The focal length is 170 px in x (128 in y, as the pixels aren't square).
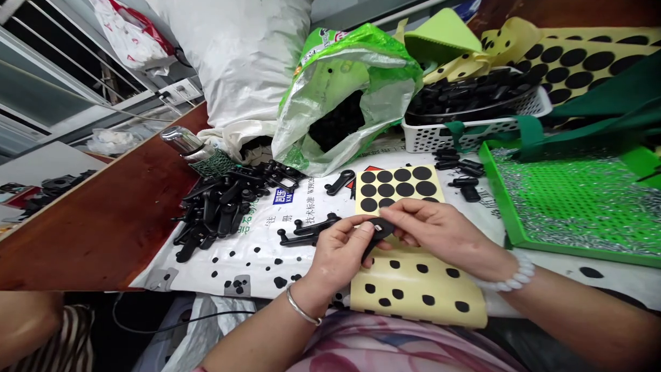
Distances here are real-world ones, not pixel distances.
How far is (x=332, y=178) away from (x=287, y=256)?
0.803 feet

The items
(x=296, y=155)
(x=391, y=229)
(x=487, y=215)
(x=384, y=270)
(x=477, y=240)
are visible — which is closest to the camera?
(x=477, y=240)

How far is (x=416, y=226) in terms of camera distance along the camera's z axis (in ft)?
0.622

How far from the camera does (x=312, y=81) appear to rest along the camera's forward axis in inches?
10.53

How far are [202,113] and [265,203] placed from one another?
1.584 feet

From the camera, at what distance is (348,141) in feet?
1.227

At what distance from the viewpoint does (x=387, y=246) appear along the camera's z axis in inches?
8.80

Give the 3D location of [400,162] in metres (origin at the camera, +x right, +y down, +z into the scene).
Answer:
(0.153, -0.069, 0.408)

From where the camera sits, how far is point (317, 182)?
416mm

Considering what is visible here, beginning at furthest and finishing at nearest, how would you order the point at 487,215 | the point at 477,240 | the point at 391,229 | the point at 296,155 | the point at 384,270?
the point at 296,155, the point at 487,215, the point at 384,270, the point at 391,229, the point at 477,240

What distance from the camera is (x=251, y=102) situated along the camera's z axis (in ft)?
1.420

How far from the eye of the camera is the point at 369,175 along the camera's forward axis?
1.262 feet

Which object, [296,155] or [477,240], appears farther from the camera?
[296,155]

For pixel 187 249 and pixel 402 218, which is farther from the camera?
pixel 187 249

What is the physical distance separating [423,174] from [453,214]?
0.181 metres

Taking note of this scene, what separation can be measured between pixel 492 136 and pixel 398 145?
0.526ft

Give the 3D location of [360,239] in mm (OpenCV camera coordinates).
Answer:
(32, 79, 194)

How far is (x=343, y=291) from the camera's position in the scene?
239mm

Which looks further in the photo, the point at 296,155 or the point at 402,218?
the point at 296,155

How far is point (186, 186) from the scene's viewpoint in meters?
0.418

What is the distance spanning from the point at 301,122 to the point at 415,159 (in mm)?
270

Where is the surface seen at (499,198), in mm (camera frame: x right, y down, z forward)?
(246, 25, 295)

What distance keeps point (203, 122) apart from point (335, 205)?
579mm
